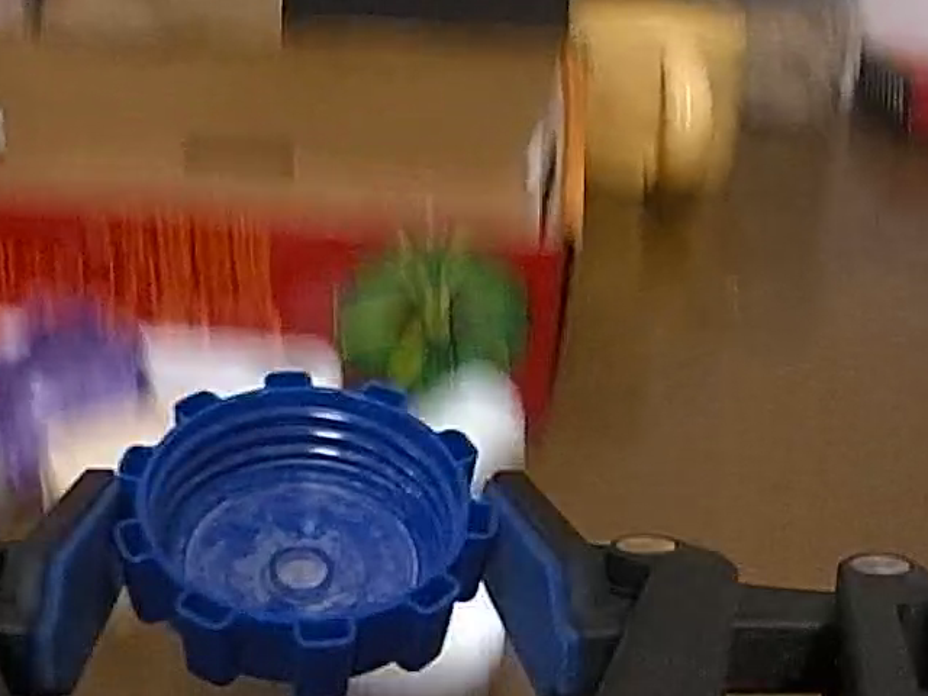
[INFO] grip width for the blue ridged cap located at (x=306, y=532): 4 centimeters
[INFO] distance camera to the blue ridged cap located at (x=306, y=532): 14 centimeters
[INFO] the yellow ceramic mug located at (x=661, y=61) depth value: 50 centimeters
